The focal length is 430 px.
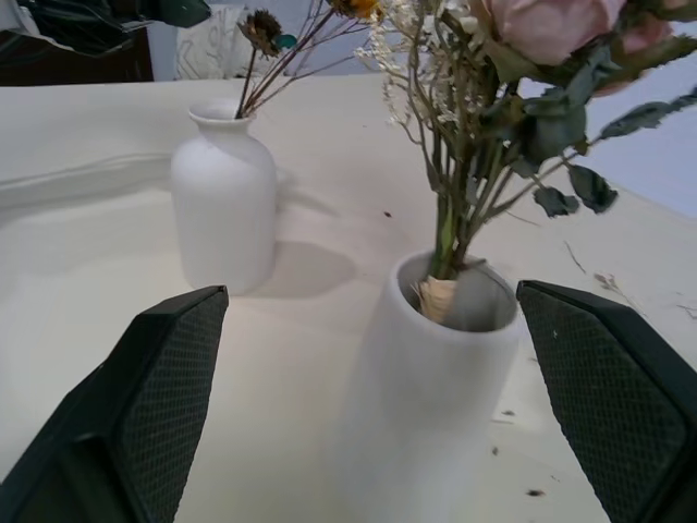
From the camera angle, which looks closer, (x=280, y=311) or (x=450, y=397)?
(x=450, y=397)

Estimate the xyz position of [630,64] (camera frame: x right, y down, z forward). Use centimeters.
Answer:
(8.7, -5.9, 12.9)

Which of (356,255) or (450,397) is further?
(356,255)

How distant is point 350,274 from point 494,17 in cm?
27.1

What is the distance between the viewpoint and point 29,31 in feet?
0.918

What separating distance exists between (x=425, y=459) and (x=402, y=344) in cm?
5.7

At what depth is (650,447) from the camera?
0.200 ft

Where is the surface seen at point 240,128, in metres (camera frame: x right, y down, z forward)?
(-0.068, -0.088, 0.288)

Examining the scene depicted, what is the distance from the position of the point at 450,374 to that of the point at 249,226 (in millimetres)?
198

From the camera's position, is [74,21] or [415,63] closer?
[415,63]

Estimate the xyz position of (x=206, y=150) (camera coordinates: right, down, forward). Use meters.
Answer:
(-0.091, -0.073, 0.287)

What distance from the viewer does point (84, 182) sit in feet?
1.465

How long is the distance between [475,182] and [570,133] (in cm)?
3.5

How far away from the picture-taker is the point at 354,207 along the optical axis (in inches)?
18.59

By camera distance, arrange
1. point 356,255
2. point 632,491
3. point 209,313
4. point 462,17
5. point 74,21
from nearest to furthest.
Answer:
point 632,491 → point 209,313 → point 462,17 → point 74,21 → point 356,255

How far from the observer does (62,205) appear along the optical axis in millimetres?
412

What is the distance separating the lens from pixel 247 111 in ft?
0.962

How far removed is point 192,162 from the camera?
0.289 m

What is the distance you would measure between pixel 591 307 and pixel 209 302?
0.242 feet

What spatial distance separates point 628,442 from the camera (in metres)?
0.065

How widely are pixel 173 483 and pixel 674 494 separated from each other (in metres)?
0.074

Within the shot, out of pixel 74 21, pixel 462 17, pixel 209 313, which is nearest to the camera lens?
pixel 209 313

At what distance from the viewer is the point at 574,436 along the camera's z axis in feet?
0.259
